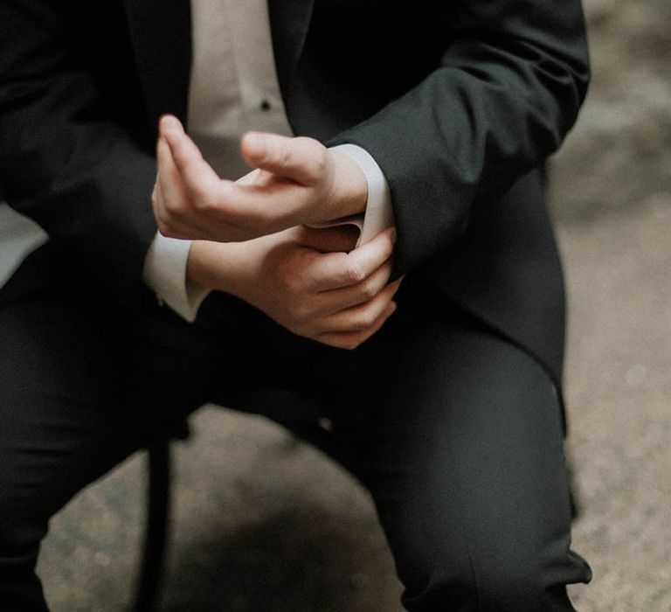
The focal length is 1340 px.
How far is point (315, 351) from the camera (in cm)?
116.5
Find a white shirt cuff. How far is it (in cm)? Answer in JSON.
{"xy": [375, 192], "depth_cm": 100.2}
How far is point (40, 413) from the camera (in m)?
1.093
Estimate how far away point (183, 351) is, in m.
1.168
